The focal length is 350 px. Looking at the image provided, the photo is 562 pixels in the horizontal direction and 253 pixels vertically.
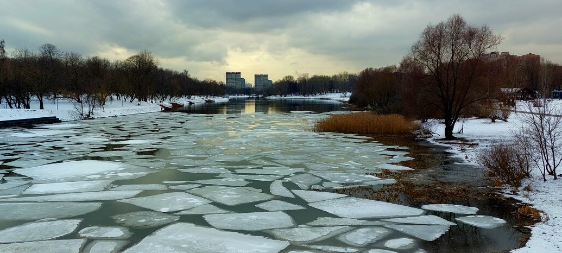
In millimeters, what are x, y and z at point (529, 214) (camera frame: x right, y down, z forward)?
(4743, 1678, 6978)

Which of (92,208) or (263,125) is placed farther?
(263,125)

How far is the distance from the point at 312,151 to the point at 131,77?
180 feet

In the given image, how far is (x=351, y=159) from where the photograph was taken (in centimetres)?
1290

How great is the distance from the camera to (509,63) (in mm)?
57557

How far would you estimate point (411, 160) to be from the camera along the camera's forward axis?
42.9 ft

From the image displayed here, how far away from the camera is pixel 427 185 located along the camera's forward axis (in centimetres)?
928

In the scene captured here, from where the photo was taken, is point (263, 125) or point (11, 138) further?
point (263, 125)

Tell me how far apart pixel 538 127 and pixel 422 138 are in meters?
10.9

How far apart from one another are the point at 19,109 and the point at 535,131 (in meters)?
36.1

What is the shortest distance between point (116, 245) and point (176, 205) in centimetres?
216

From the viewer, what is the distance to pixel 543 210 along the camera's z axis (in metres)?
7.15

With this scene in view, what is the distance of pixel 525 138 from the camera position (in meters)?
9.29

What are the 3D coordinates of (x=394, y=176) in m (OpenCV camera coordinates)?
(3.27, 1.45, 10.36)

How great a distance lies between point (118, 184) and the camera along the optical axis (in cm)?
919

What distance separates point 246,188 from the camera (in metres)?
8.93

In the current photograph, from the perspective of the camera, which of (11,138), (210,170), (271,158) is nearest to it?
(210,170)

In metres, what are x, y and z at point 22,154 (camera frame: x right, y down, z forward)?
(-10.38, 1.12, 13.72)

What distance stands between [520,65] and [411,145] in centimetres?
7719

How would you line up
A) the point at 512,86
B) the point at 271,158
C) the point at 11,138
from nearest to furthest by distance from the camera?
the point at 271,158
the point at 11,138
the point at 512,86

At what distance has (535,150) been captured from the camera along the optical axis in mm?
10253

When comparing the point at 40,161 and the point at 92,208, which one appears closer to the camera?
the point at 92,208

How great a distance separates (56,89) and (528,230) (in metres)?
58.8
